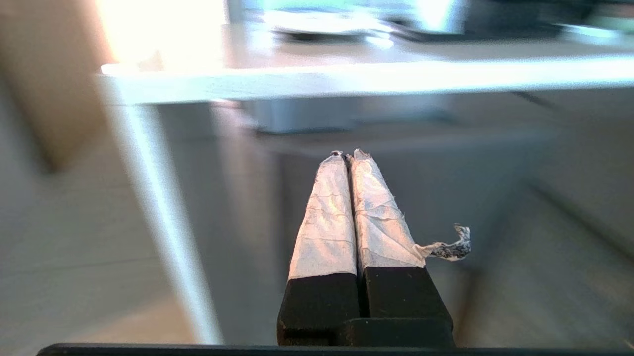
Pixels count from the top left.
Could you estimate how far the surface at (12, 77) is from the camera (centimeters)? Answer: 158.4cm.
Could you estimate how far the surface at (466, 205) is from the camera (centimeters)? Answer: 47.9cm.
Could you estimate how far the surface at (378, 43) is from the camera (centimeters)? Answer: 58.0cm.
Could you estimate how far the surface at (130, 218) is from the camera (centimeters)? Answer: 153.1cm.
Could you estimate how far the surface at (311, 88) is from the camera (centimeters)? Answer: 43.6cm.
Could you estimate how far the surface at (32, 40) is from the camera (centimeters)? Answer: 172.5cm.
